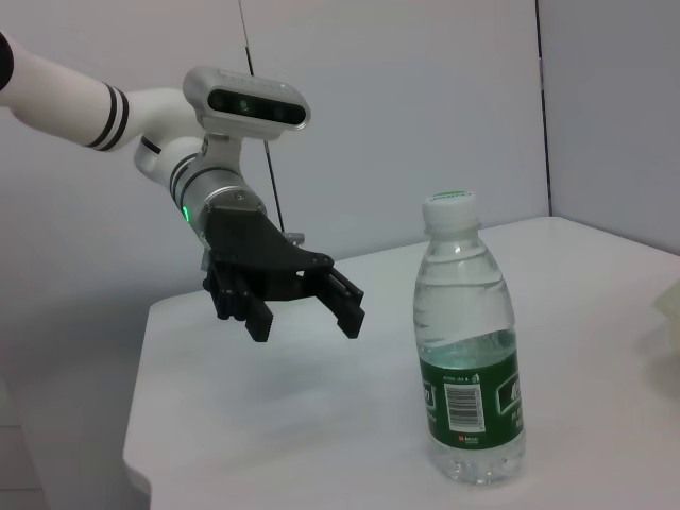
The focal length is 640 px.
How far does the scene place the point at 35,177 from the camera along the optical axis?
2.653 feet

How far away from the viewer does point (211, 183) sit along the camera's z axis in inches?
19.33

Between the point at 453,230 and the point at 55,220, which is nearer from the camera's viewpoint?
the point at 453,230

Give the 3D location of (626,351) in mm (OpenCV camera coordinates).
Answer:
(232, 79, 539)

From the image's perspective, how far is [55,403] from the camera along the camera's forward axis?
88.6cm

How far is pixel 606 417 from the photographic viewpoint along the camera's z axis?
0.45 metres

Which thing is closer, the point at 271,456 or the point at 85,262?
the point at 271,456

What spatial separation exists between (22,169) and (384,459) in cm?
61.1

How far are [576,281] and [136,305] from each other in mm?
563

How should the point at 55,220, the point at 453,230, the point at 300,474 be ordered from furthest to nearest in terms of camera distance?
1. the point at 55,220
2. the point at 300,474
3. the point at 453,230

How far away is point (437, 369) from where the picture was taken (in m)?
0.37

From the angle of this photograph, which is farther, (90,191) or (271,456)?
(90,191)

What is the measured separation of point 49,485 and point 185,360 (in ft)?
1.39

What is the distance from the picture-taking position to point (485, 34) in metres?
0.90

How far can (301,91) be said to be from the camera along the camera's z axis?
2.841ft

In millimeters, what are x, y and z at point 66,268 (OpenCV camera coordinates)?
(-365, 15, 844)

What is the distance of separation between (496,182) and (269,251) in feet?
1.96

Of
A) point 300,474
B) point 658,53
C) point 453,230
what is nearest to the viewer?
point 453,230

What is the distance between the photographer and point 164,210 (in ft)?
2.80

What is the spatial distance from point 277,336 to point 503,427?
34.3 cm

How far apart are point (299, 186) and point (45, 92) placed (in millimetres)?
441

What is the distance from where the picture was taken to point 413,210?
941mm

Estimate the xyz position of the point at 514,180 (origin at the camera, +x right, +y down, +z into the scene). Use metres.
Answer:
(0.250, -0.114, 0.962)
